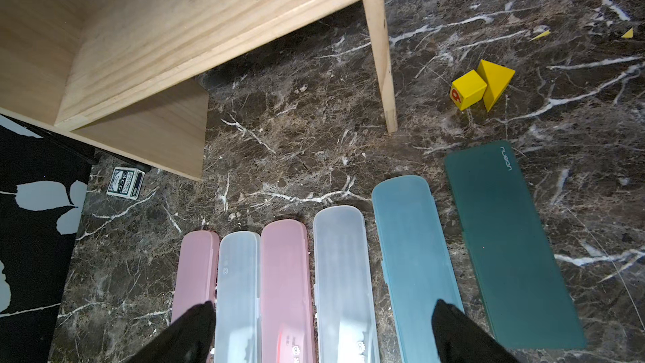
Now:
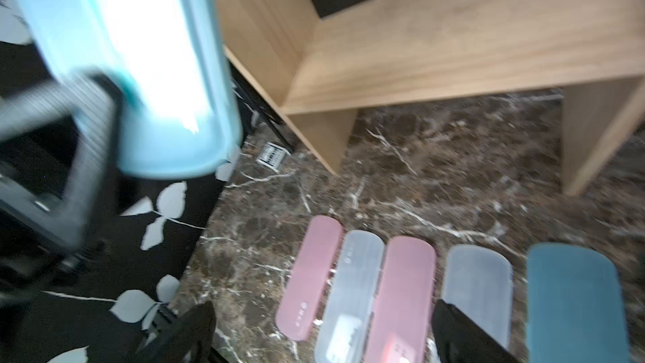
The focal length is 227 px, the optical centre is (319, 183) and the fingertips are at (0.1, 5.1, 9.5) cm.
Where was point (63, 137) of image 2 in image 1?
out of view
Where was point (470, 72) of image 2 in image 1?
[228, 30]
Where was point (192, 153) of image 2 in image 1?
out of view
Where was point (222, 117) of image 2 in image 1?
out of view
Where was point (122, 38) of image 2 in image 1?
out of view
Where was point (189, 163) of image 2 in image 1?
out of view
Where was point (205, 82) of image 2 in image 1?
out of view
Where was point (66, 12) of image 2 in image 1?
out of view
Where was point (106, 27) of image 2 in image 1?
out of view
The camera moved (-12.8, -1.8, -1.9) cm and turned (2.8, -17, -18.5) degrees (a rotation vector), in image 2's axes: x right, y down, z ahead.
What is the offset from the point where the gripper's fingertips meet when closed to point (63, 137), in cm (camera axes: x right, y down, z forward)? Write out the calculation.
Same point in image 1: out of view, so can't triangulate
Depth ≈ 10.2 cm
Right of the camera ≈ -11.6 cm
Down from the camera ≈ -1.9 cm
From the fingertips = (right, down, depth) - fingertips = (-11.6, -1.9, 10.2) - (0.1, 5.1, 9.5) = (-11.7, -7.0, 0.7) cm
Between the fingers? no
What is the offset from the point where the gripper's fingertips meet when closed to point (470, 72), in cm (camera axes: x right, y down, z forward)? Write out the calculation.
Same point in image 1: (228, 30)
Lens distortion: small
With the camera's turn undone = (228, 30) rotated by (-2.8, 17, 18.5) degrees = (347, 42)
Disparity in x = 347 - 470 = -123 px
Pixels from centre = 347 - 319 = 28 px
Depth = (focal length × move right - pixels from centre × move ahead) / disparity = (227 × (-12.8) - 28 × (-1.9)) / (-123) = (-2905.6 - (-53.2)) / (-123) = -2852.4 / (-123) = 23.2 cm
Right of the camera ≈ 15.4 cm
Down from the camera ≈ -10.6 cm
From the fingertips = (right, down, depth) - fingertips = (15.4, -10.6, 23.2) - (0.1, 5.1, 9.5) = (15.3, -15.7, 13.7) cm
Between the fingers? no
